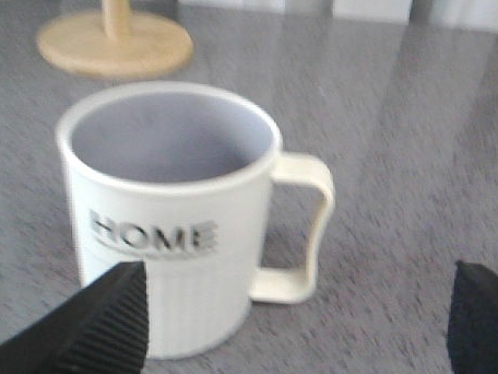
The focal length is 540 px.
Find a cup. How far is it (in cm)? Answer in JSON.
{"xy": [174, 164], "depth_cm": 26.4}
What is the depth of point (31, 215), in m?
0.303
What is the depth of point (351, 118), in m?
0.441
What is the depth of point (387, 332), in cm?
26.5
